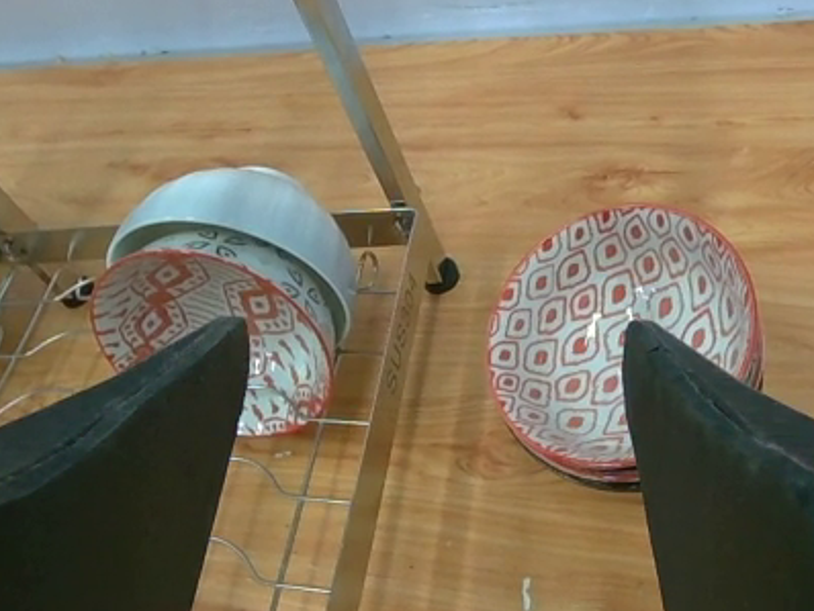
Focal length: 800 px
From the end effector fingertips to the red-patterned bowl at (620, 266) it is 24.2 centimetres.
